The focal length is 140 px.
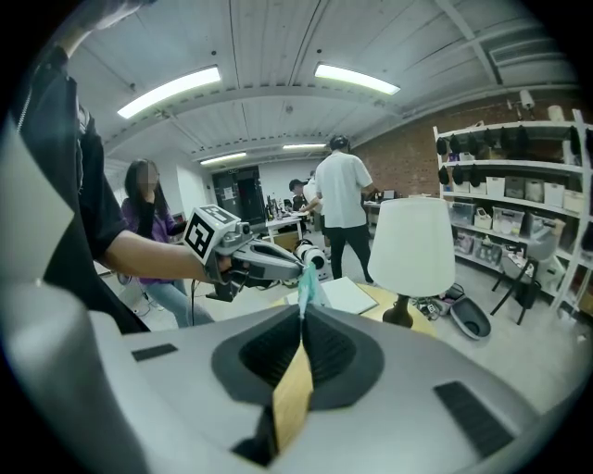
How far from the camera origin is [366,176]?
1072mm

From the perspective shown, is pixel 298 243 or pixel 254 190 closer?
pixel 298 243

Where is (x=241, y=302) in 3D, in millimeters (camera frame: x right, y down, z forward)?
(-788, 874, 1649)

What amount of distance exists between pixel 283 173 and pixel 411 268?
5.371 meters

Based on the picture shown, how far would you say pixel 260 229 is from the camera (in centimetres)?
530.7

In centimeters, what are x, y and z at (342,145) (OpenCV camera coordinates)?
(38.2, -84.3, 115.2)

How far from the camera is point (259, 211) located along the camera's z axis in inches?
212.71

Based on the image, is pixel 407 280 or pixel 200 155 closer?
pixel 407 280

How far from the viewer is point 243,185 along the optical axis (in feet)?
16.320

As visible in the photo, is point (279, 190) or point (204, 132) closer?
point (204, 132)

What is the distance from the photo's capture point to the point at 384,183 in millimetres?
3246

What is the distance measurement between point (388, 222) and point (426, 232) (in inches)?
3.09

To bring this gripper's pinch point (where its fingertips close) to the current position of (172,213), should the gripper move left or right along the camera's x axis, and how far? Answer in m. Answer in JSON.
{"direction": "left", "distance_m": 2.791}

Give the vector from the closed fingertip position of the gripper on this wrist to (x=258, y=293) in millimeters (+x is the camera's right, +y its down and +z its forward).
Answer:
(-578, 737, 1693)

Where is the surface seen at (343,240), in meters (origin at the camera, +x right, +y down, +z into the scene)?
(0.421, 0.046, 1.379)

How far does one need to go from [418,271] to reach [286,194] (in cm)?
529.6

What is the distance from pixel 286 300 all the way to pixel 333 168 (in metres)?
1.116

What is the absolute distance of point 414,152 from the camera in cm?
222.9

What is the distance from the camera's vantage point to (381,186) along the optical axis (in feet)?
11.126

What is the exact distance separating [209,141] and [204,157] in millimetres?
609

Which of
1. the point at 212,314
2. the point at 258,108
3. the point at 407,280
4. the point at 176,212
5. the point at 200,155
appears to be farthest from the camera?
the point at 200,155

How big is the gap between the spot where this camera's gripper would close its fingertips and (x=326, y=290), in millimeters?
502

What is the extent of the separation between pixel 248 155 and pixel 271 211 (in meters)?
2.616

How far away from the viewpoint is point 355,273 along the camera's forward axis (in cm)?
193.7

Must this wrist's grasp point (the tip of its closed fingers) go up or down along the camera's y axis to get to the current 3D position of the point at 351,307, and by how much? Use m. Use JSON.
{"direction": "down", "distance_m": 0.203}

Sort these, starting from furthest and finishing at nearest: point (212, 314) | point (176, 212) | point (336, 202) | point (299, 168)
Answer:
point (299, 168) > point (176, 212) > point (212, 314) > point (336, 202)

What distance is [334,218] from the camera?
4.201ft
